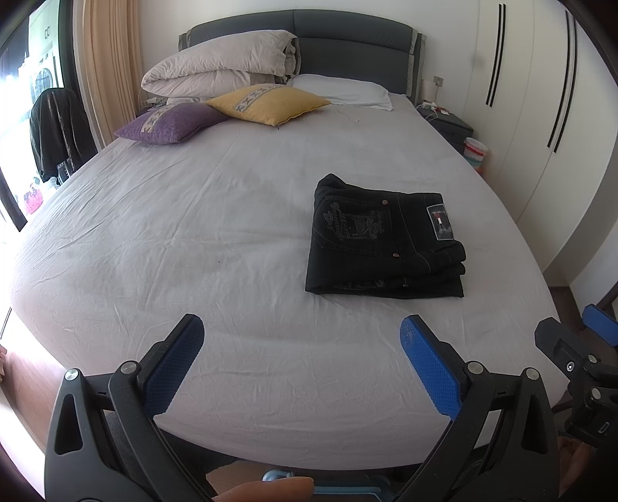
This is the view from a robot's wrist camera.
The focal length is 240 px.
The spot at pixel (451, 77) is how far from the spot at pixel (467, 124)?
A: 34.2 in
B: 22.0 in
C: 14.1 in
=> B
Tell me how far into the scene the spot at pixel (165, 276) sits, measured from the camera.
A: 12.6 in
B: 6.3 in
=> A
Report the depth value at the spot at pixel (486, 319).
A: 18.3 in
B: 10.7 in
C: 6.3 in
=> B
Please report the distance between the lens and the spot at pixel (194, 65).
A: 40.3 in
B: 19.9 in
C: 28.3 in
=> A
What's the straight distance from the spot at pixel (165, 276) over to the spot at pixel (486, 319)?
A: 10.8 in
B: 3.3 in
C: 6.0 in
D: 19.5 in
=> D
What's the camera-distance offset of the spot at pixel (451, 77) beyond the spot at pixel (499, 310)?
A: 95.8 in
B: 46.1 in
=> B
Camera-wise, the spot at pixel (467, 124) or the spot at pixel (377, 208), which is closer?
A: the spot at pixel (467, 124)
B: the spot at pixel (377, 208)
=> B
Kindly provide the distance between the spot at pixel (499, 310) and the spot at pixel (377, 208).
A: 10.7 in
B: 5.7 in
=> A
